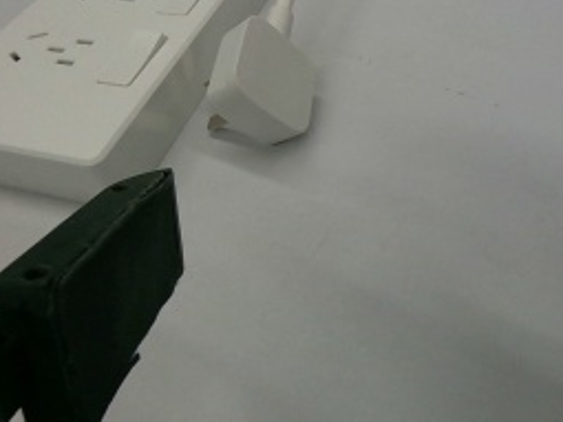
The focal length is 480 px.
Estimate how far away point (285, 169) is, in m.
0.170
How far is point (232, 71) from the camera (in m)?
0.154
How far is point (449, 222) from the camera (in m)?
0.151
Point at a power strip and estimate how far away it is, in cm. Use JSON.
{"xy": [54, 118], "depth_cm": 16.1}
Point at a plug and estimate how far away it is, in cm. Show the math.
Pixel: (261, 85)
Opposite edges: (250, 137), (277, 32)
Size in pixels = sqrt((277 - 250)^2 + (137 - 32)^2) = 108 px
Physical size ≈ 3.9 cm
Distance = focal length * physical size / size in pixels = 480 * 3.9 / 108 = 17.3 cm
